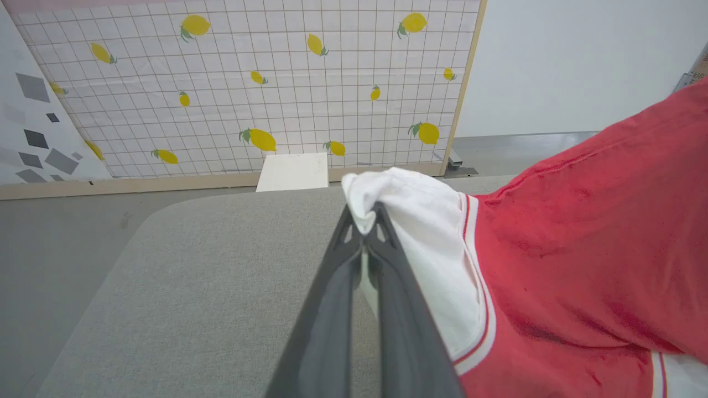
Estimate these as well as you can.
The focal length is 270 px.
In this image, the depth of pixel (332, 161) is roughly 101.7 centimetres.
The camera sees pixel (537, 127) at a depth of 122.1 centimetres.
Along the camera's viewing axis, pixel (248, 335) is 29.2 centimetres out.
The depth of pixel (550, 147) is 126.3 centimetres.
